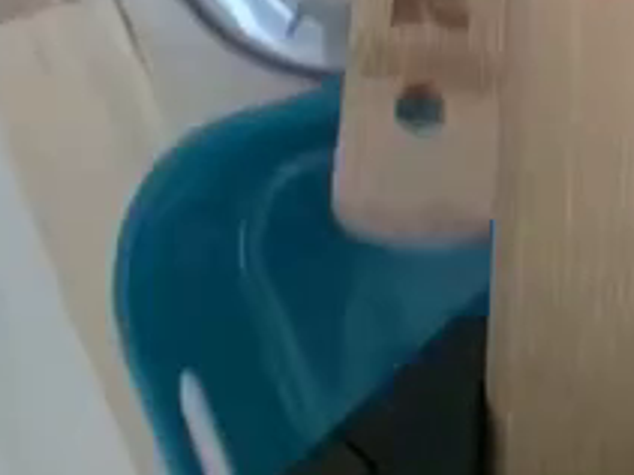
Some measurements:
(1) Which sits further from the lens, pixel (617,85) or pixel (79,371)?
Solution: pixel (79,371)
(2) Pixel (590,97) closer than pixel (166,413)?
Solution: yes
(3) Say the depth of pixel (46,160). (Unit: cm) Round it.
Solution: 27 cm
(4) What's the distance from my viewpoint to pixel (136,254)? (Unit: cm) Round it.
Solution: 19 cm
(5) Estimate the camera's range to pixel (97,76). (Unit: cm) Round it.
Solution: 26 cm
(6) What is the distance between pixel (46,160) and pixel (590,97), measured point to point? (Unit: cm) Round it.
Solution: 21 cm
